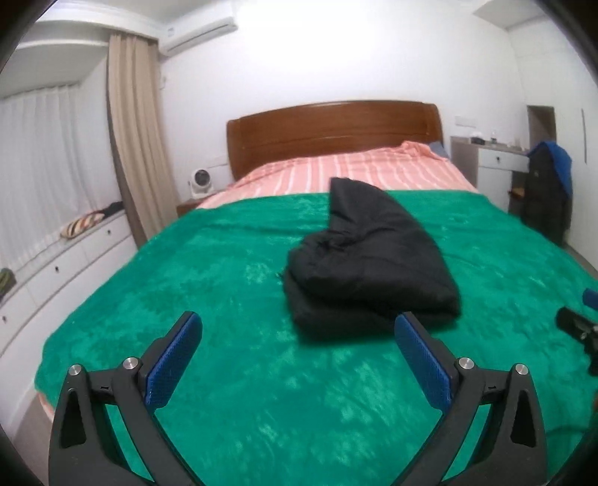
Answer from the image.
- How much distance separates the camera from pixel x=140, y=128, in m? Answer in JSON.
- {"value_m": 1.60}
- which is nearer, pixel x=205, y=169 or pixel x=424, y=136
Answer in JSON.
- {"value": "pixel x=424, y=136"}
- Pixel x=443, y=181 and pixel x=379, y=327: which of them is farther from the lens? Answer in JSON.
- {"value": "pixel x=443, y=181"}
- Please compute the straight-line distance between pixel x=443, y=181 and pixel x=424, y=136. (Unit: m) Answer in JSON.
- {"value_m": 0.68}
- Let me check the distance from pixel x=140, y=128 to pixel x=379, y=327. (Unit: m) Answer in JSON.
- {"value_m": 2.40}
